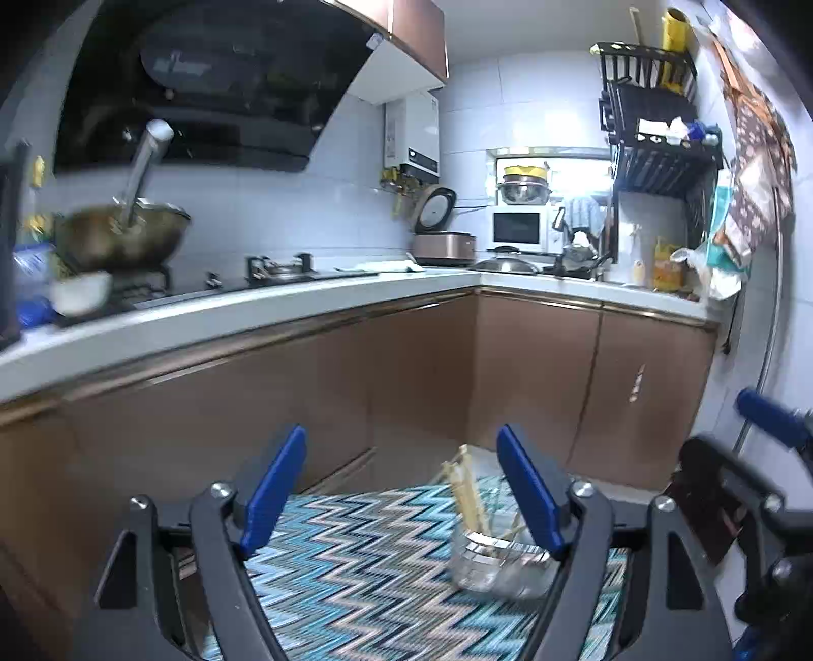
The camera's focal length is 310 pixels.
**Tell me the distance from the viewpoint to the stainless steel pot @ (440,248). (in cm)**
The camera is 145.8cm from the stainless steel pot @ (440,248).

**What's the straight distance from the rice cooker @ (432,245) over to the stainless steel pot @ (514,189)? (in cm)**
My estimate is 54.0cm.

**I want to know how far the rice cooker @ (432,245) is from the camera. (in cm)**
It's roughly 147.4cm from the lens.

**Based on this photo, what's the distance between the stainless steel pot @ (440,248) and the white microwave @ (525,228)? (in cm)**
About 45.4cm apart.

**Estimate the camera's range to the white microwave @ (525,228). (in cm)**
142.1cm or so.

